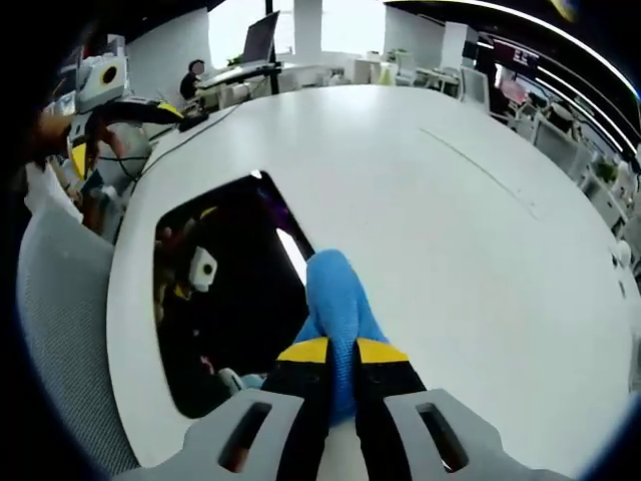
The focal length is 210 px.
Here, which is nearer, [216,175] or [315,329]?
[315,329]

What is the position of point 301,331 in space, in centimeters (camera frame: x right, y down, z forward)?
(-2.0, 5.5, 12.6)

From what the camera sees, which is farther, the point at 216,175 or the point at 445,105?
the point at 445,105

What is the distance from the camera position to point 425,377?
11.1cm

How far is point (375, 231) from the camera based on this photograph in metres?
0.187

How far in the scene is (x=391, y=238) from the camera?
0.597 feet

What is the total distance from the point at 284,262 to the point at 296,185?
10.3cm

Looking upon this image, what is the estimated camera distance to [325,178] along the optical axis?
0.236 m

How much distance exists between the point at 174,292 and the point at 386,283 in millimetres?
179

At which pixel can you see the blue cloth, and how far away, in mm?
(336,290), 124 mm

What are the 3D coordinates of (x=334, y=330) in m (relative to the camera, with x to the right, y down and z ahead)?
(0.001, 0.047, 0.110)

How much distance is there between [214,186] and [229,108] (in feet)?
1.527

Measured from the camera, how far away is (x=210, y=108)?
158.5 centimetres

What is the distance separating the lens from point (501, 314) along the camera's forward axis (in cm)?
13.3

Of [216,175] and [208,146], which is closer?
[216,175]

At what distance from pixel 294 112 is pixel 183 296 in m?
0.432

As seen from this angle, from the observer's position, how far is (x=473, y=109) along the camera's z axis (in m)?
0.604

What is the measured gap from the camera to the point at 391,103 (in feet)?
1.542
